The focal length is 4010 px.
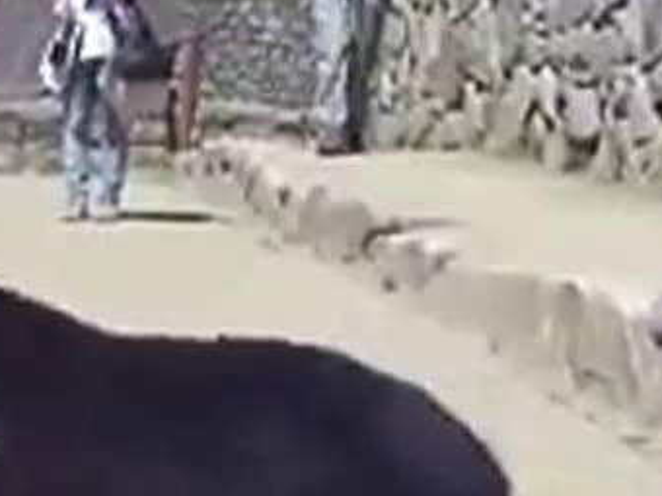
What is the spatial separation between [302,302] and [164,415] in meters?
8.11

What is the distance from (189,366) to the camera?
6.82m

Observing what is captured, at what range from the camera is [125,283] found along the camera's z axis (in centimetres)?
1577

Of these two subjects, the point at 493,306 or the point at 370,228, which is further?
the point at 370,228

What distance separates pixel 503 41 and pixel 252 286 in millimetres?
4161

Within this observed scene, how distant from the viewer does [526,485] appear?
10117 millimetres

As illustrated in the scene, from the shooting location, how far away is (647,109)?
1649 cm

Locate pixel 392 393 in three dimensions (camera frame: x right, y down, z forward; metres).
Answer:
(0.10, 0.24, 6.69)

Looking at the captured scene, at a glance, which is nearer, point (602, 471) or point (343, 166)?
point (602, 471)

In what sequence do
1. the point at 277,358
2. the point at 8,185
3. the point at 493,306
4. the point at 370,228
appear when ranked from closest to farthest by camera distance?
1. the point at 277,358
2. the point at 493,306
3. the point at 370,228
4. the point at 8,185

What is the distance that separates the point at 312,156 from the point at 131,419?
1409 centimetres

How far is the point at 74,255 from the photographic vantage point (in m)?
17.5

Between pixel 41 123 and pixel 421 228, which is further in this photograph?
pixel 41 123

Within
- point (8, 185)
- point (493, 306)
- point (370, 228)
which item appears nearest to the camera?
point (493, 306)

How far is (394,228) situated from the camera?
601 inches

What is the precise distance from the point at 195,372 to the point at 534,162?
39.0 feet

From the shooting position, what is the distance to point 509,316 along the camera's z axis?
12.7 metres

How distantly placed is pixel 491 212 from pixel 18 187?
8.89 metres

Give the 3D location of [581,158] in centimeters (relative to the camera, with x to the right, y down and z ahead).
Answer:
(109, -39, 1762)

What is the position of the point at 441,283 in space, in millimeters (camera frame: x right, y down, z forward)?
(377, 120, 13817)

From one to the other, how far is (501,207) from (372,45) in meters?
6.36

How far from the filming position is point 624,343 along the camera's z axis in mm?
11154

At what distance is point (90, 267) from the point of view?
54.8 feet
